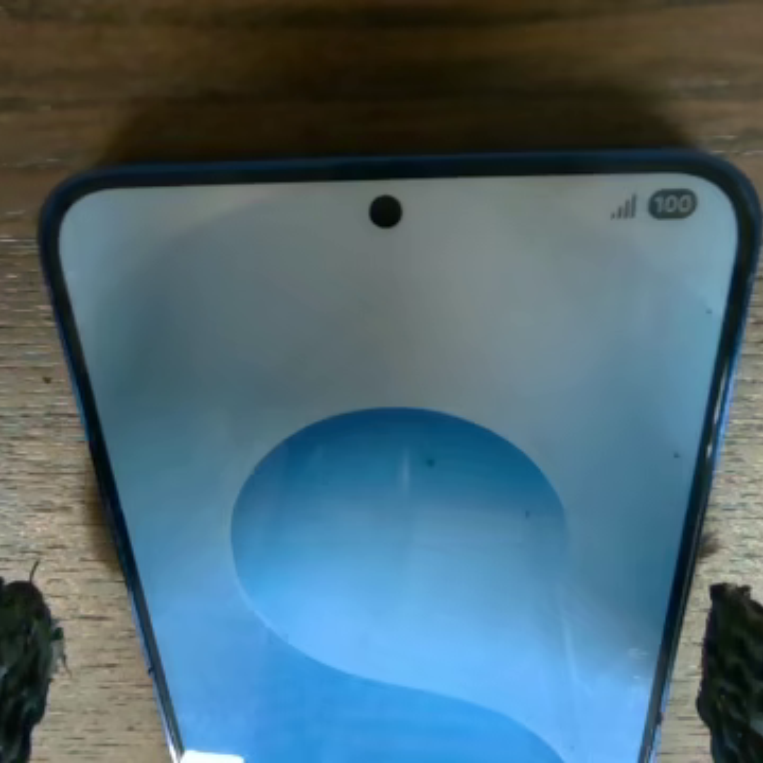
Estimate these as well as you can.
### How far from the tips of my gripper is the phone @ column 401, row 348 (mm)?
Approx. 41 millimeters

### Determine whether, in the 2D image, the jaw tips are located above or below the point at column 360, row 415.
Below

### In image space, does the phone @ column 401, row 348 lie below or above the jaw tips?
Above

